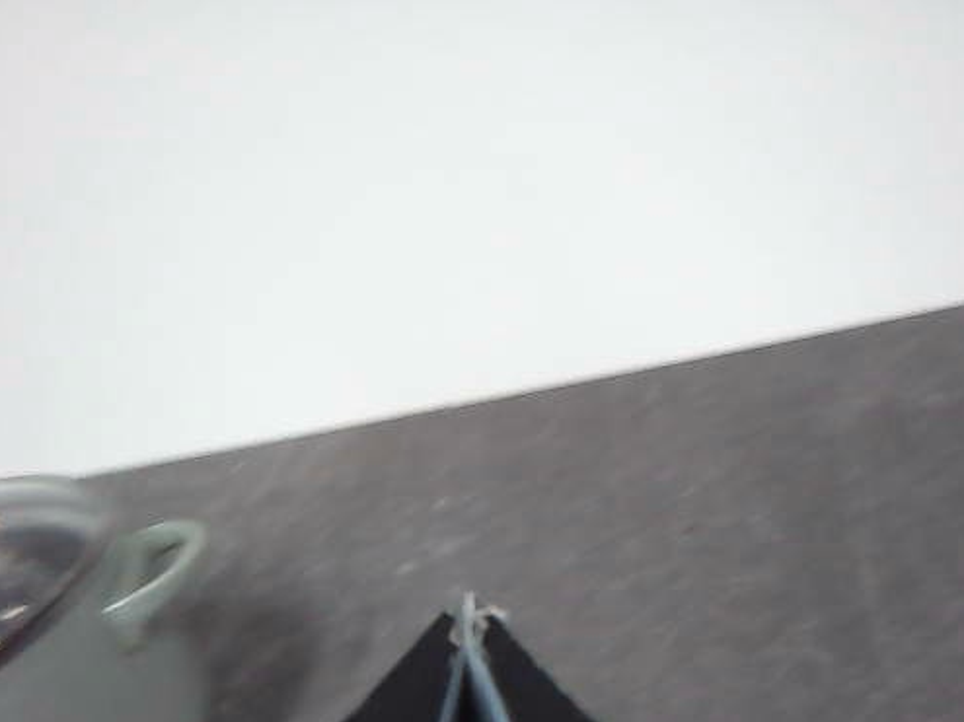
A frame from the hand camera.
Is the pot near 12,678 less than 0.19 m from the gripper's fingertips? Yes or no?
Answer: No
